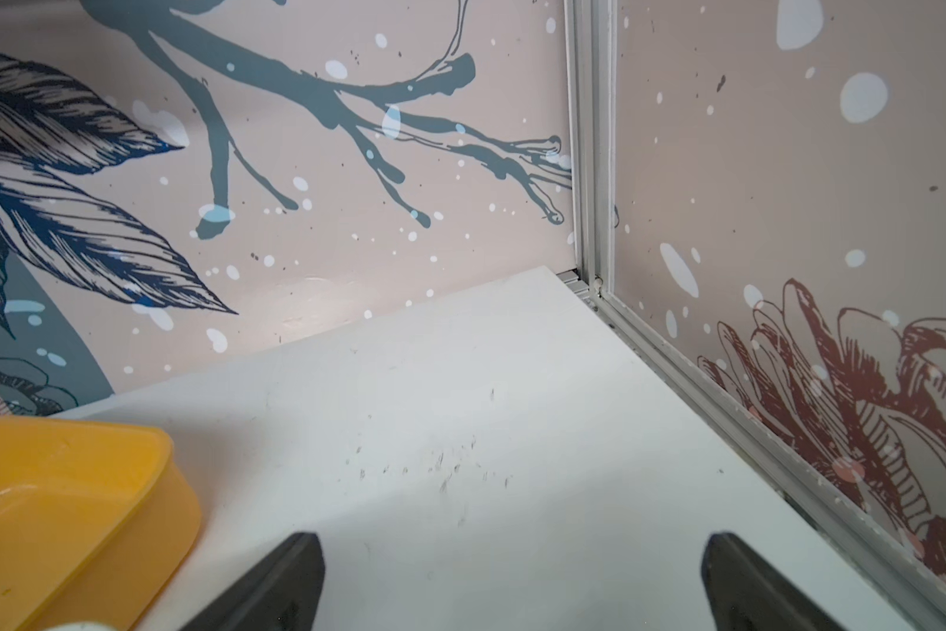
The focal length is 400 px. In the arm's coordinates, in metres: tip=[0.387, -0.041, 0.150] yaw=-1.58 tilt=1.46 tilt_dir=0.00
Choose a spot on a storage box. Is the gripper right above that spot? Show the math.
Storage box: at (53, 508)
Going straight down, the gripper lands: below the image
Error right in the image ~ -0.377 m
Error up in the image ~ 0.136 m
Image right, in the arm's axes = (cos(yaw), sin(yaw)) = (cos(-1.58), sin(-1.58)) = (-0.009, -1.000)
Image up, in the arm's axes = (-sin(yaw), cos(yaw)) = (1.000, -0.009)
Move = error right * image right + error up * image up = -0.377 * (-0.009, -1.000) + 0.136 * (1.000, -0.009) = (0.139, 0.376) m
Goal = tip + move = (0.387, -0.041) + (0.139, 0.376) = (0.526, 0.335) m
Distance to move = sqrt(0.139**2 + 0.376**2) = 0.401 m
Lined up (within 0.02 m)? 0.401 >= 0.02, so no
